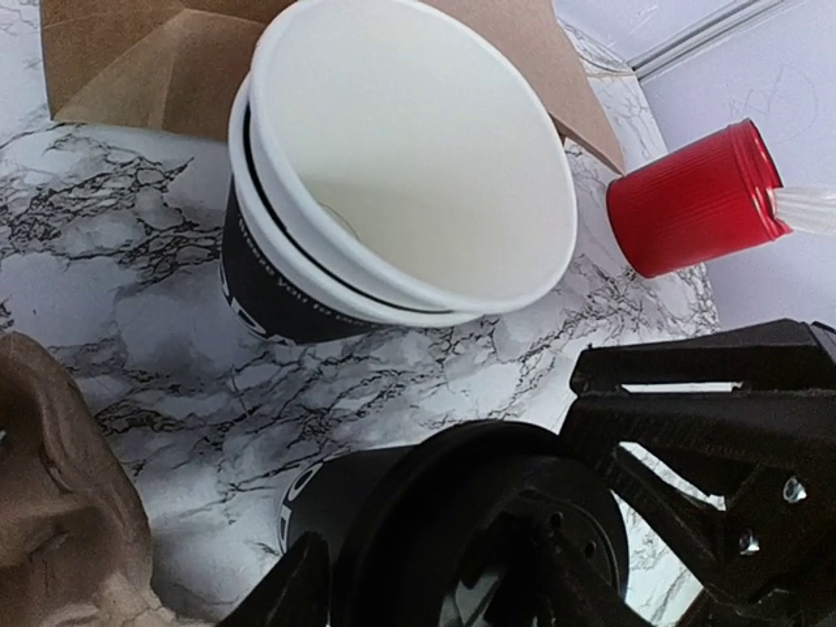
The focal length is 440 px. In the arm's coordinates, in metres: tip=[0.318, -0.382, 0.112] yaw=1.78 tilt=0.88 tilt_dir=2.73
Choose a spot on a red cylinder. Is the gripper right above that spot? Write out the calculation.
Red cylinder: at (695, 208)
Going straight down, the gripper lands at: (430, 551)
Gap right in the picture ≈ 0.285 m
Gap up in the picture ≈ 0.194 m
Picture right, in the arm's axes = (cos(yaw), sin(yaw)) = (cos(1.78), sin(1.78)) = (-0.208, 0.978)
Picture up, in the arm's axes = (-sin(yaw), cos(yaw)) = (-0.978, -0.208)
Move = gap right × picture right + gap up × picture up = 0.285 × (-0.208, 0.978) + 0.194 × (-0.978, -0.208) = (-0.249, 0.238) m
Goal = tip + move = (0.318, -0.382) + (-0.249, 0.238) = (0.069, -0.144) m
Distance to move = √((-0.249)² + 0.238²) = 0.344 m
Lined up (within 0.02 m)? 0.344 ≥ 0.02, so no
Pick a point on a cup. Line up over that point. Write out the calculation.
Cup: at (410, 166)
Going straight down, the gripper lands at: (430, 551)
Gap right in the picture ≈ 0.012 m (as if seen from straight overhead; perspective puts the point's pixel left of the landing spot)
Gap up in the picture ≈ 0.118 m
Picture right, in the arm's axes = (cos(yaw), sin(yaw)) = (cos(1.78), sin(1.78)) = (-0.208, 0.978)
Picture up, in the arm's axes = (-sin(yaw), cos(yaw)) = (-0.978, -0.208)
Move = gap right × picture right + gap up × picture up = 0.012 × (-0.208, 0.978) + 0.118 × (-0.978, -0.208) = (-0.118, -0.013) m
Goal = tip + move = (0.318, -0.382) + (-0.118, -0.013) = (0.200, -0.395) m
Distance to move = √((-0.118)² + (-0.013)²) = 0.119 m
Lined up to begin with (within 0.02 m)? 0.119 ≥ 0.02, so no
